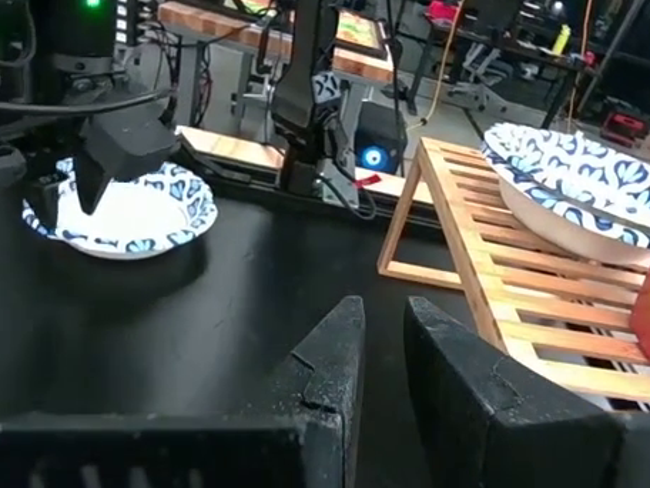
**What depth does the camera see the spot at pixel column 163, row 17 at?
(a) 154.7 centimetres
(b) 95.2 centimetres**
(a)

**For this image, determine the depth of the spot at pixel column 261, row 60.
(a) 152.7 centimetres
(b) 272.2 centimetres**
(a)

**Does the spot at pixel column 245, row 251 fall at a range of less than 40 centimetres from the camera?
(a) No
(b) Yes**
(a)

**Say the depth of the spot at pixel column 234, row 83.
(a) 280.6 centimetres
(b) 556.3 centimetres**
(a)

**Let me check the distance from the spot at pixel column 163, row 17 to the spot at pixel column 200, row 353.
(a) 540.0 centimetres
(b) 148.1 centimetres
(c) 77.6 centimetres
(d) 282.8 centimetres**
(b)

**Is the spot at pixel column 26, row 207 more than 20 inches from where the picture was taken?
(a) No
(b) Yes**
(a)

